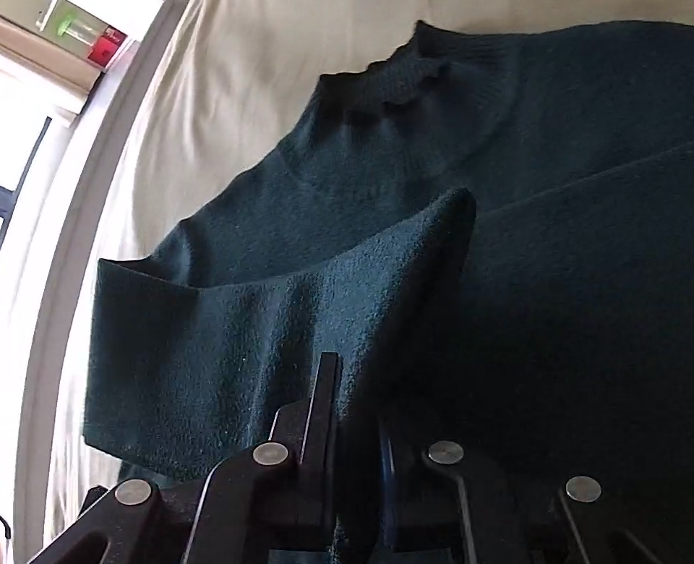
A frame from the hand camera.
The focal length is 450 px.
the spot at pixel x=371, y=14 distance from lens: 282 millimeters.
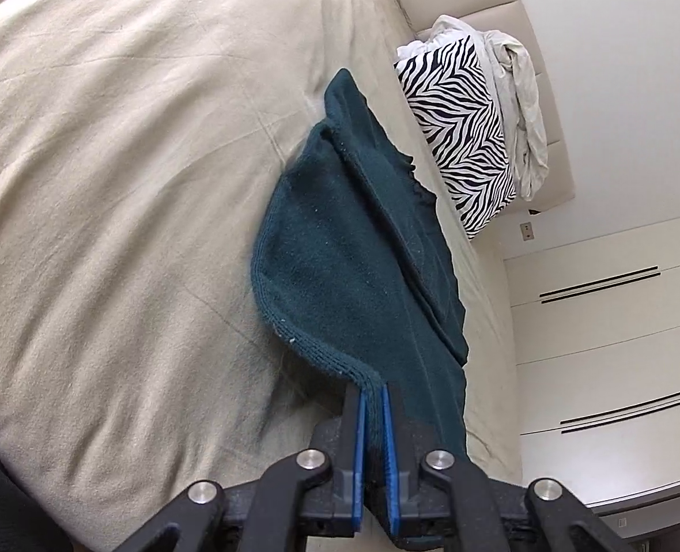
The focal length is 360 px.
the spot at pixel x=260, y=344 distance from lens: 183 millimeters.
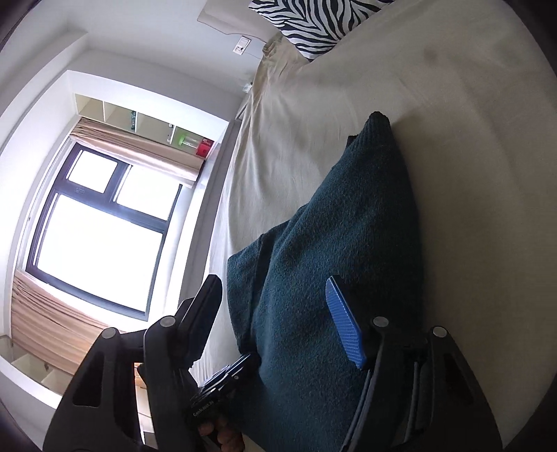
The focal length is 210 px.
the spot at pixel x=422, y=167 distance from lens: 127 millimeters.
